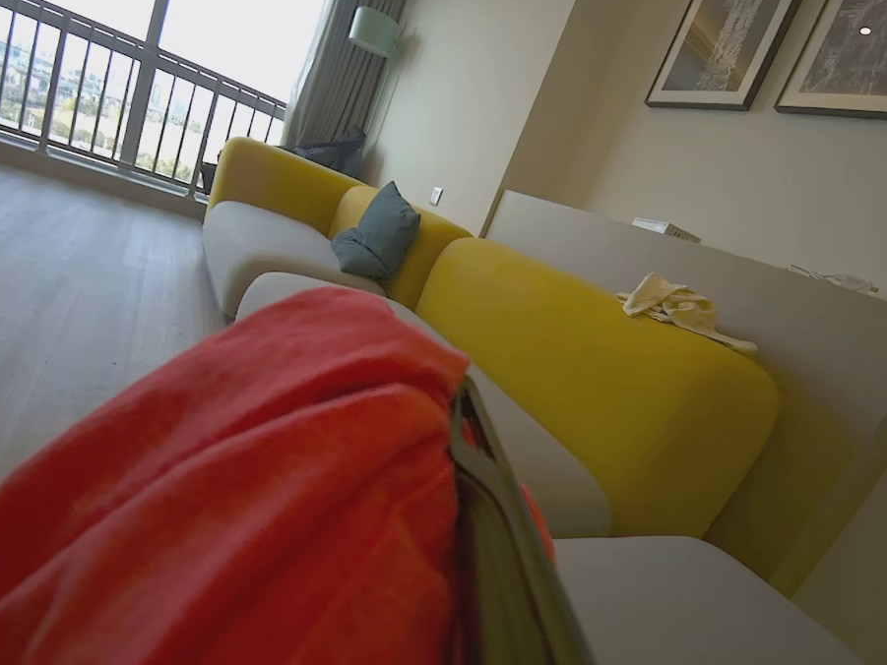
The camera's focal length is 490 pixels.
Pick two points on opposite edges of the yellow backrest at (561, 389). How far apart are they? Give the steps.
Real span ≈ 84.1 cm
Endpoints: (437, 330), (743, 475)
Span in the image = √((743 − 437)² + (475 − 330)²) = 339 px
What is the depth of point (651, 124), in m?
1.717
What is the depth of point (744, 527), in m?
0.938
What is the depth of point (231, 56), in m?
2.989
